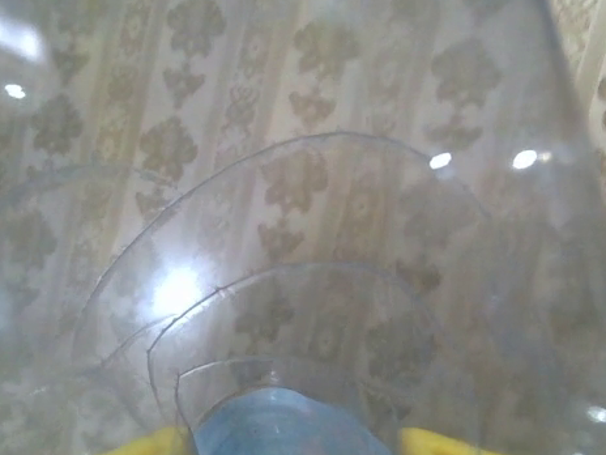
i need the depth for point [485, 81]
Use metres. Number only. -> 0.493
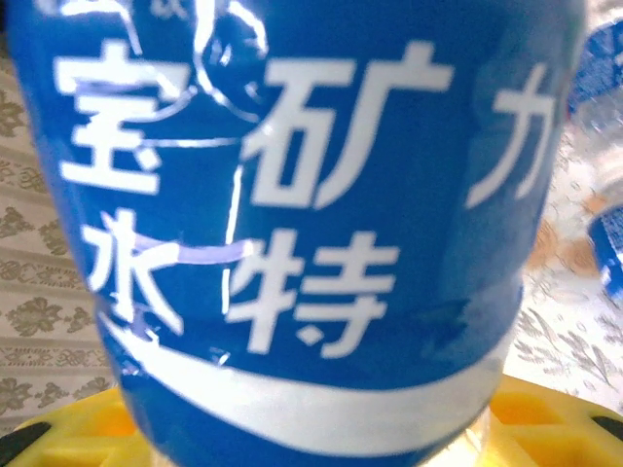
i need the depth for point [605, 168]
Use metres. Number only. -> 0.268
